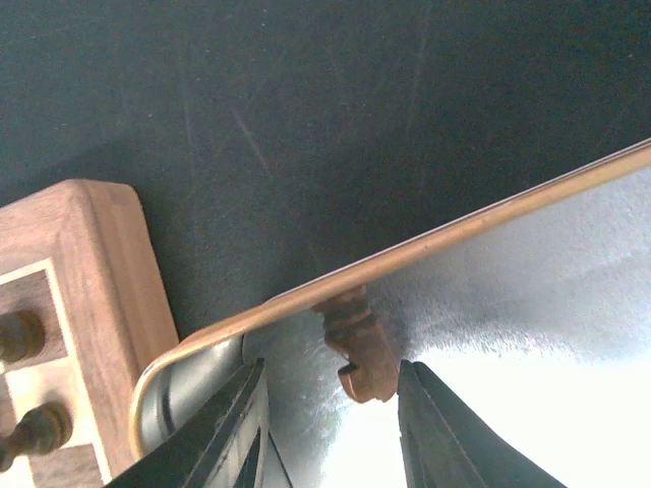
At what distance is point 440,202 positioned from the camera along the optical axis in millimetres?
118

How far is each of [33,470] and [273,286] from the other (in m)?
0.106

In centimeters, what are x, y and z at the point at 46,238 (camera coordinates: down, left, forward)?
(-0.2, 9.0, 13.0)

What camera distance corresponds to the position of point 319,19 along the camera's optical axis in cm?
12.5

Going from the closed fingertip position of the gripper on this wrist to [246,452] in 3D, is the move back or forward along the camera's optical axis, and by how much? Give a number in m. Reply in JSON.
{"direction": "back", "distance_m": 0.017}

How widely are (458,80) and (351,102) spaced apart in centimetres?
3.2

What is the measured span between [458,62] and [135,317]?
4.99 inches

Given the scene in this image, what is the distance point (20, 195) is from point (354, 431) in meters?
0.162

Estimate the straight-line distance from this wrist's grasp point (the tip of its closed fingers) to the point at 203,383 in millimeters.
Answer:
33

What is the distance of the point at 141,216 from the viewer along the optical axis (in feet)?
0.477

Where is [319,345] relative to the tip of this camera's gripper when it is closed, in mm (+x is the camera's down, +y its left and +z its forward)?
(-1, 3, 32)

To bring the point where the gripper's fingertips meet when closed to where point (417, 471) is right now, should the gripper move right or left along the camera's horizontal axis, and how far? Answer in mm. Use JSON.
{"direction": "right", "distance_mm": 17}

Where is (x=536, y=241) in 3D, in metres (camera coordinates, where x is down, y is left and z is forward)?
(-0.001, -0.059, 0.108)

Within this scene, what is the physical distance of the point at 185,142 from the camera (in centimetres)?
14.1

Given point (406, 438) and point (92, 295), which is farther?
point (92, 295)

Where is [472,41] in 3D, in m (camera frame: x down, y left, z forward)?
(-0.058, -0.043, 0.113)

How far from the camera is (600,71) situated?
105 millimetres

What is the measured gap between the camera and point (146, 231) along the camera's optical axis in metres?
0.145

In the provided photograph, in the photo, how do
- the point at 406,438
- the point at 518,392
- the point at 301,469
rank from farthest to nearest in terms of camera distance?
the point at 301,469
the point at 518,392
the point at 406,438

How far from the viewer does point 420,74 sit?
0.385 ft

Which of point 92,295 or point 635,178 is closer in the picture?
point 635,178

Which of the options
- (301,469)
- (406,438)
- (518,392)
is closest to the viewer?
(406,438)

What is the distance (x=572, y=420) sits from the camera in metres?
0.108

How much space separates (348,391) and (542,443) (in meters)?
0.057

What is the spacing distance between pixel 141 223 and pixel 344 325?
0.280ft

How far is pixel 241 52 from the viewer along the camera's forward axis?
133 mm

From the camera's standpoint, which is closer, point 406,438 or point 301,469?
point 406,438
